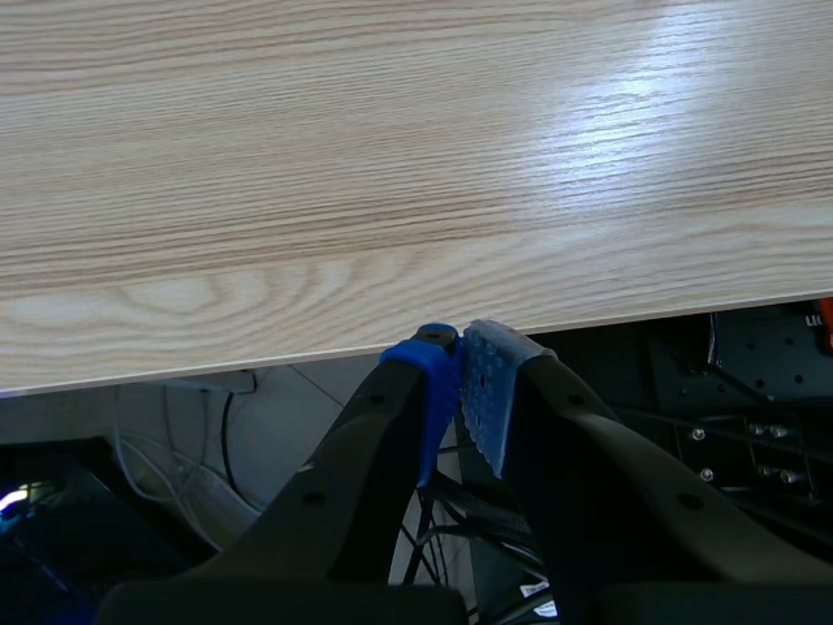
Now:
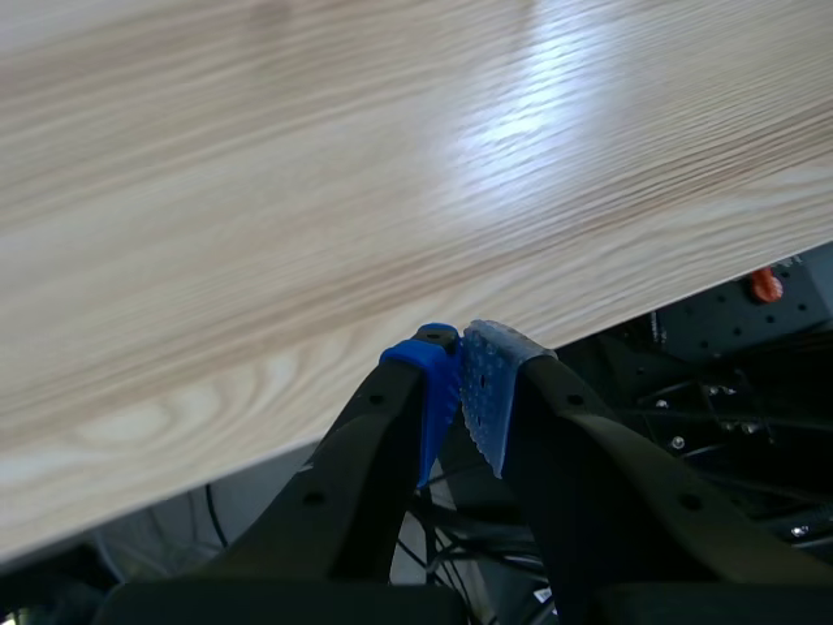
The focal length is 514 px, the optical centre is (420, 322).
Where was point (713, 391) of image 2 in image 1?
[758, 431]
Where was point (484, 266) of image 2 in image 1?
[561, 219]
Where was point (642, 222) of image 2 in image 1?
[739, 211]
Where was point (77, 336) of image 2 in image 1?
[147, 198]
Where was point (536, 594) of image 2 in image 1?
[522, 588]
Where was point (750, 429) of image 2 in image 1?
[789, 478]
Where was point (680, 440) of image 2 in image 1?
[709, 473]
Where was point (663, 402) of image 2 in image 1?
[700, 431]
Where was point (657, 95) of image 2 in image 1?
[789, 83]
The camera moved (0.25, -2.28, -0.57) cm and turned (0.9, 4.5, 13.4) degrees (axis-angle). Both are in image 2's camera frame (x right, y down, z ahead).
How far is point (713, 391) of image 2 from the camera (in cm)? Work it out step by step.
In image 1: (758, 431)
Lens distortion: small
Corrected for the turn = (758, 431) rotated by (-0.9, -4.5, -13.4) degrees = (720, 361)
Shift in y = 361 - 391 = -30 px
Pixels from centre = 361 - 322 = 39 px
Depth = (focal length * move down - pixels from centre * move ahead) / shift = (514 * (-2.28) - 39 * (-0.57)) / (-30) = (-1171.92 - (-22.23)) / (-30) = -1149.69 / (-30) = 38.3 cm
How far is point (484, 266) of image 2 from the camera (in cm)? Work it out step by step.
In image 1: (561, 219)
Lens distortion: small
Corrected for the turn = (561, 219) rotated by (-0.9, -4.5, -13.4) degrees = (492, 204)
Shift in y = 204 - 266 = -62 px
Pixels from centre = 204 - 322 = -118 px
Depth = (focal length * move down - pixels from centre * move ahead) / shift = (514 * (-2.28) - (-118) * (-0.57)) / (-62) = (-1171.92 - 67.26) / (-62) = -1239.18 / (-62) = 20.0 cm
